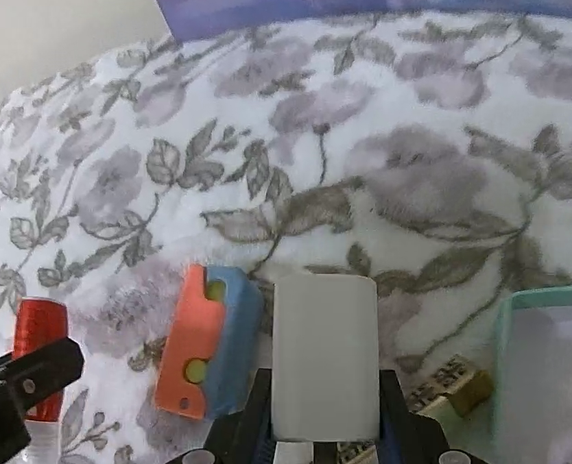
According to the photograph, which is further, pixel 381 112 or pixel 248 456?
pixel 381 112

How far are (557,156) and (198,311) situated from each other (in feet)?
0.638

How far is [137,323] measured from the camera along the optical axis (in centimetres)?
21.9

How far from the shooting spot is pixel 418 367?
16.0 centimetres

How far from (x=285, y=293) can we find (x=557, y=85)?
0.220 m

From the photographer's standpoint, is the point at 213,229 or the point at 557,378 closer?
the point at 557,378

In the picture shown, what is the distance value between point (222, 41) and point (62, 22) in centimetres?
23.6

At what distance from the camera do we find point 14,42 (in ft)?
1.448

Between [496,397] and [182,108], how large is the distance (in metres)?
0.279

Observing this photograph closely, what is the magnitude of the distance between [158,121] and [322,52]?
5.22 inches

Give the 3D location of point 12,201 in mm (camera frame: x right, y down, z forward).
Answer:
(-259, -35, 339)

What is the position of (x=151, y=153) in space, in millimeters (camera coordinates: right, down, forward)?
(-96, -57, 288)

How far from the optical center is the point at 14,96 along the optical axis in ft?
1.605

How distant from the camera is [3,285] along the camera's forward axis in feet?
0.927

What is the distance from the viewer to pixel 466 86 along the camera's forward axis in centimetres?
22.6

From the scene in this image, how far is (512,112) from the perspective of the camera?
0.678 ft

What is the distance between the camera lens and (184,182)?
10.25 inches

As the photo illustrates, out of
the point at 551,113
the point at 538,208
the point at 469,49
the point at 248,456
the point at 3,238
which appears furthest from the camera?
the point at 3,238

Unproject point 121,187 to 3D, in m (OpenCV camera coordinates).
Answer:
(-0.116, -0.033, 0.282)

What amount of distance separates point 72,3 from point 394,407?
49.9cm

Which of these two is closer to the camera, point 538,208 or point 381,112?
point 538,208

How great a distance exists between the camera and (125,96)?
34.8cm

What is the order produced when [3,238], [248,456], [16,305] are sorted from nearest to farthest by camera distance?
[248,456] < [16,305] < [3,238]
